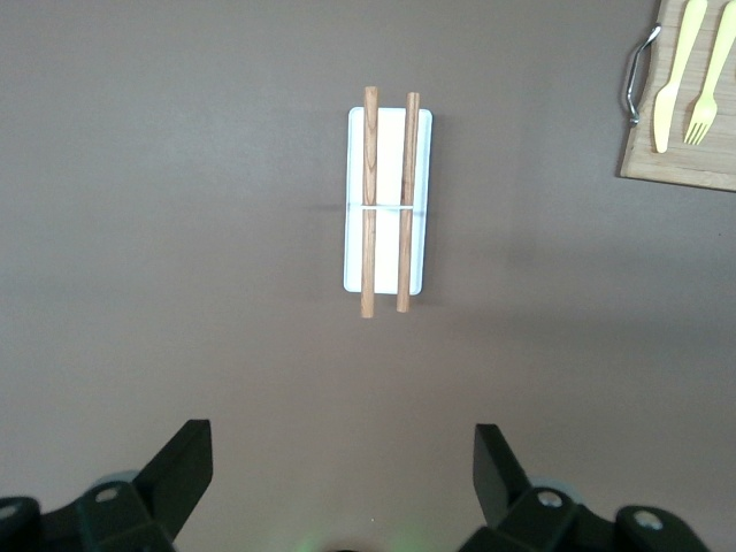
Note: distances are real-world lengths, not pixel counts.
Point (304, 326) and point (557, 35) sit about 49.9 cm from each other.
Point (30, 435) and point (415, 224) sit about 68.1 cm from each other.
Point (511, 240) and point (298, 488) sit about 48.8 cm from each other.
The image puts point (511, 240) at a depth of 59.8 cm.
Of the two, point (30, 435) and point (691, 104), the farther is point (30, 435).
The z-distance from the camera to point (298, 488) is 68.7 cm.
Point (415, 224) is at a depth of 59.1 cm.
